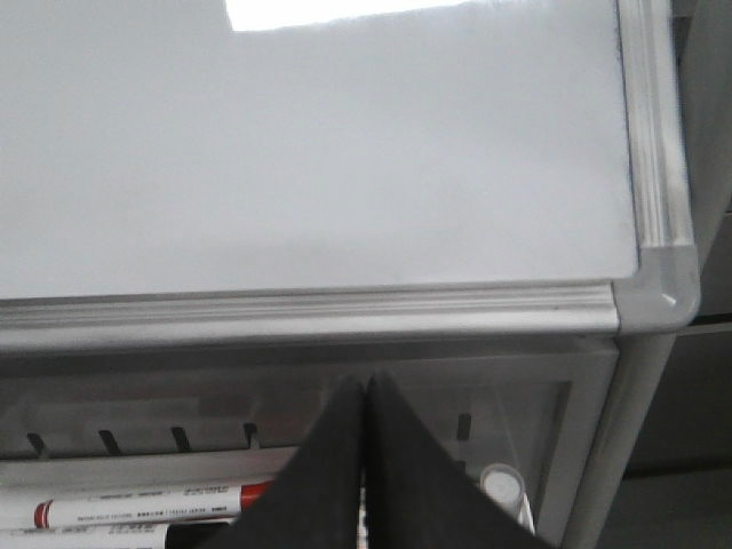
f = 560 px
1. Sideways distance, fingertips to the marker at (161, 503), in meters? Round it.
0.11 metres to the left
2. Suppose you drive the end effector forward by 0.07 metres. Would you still come up short of the marker at (161, 503)?
Yep
